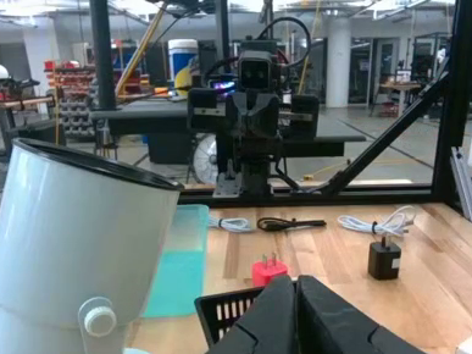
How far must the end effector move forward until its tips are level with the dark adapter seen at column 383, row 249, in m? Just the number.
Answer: 0.357
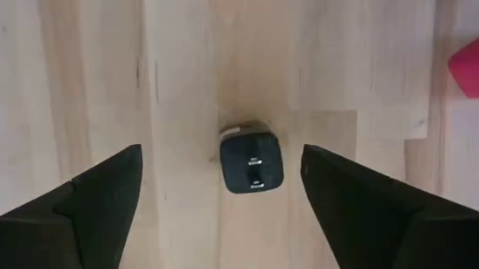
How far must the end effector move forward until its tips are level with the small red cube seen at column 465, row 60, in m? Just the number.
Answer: 0.067
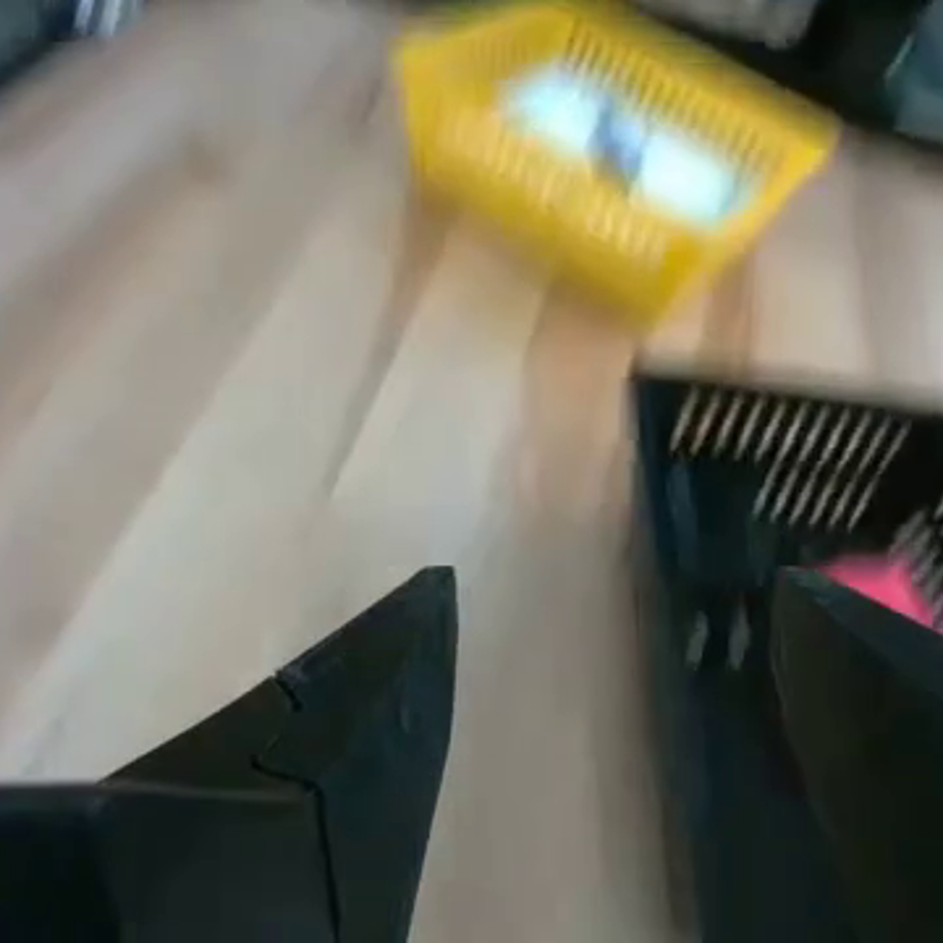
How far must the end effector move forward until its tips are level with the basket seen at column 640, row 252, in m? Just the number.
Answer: 0.226
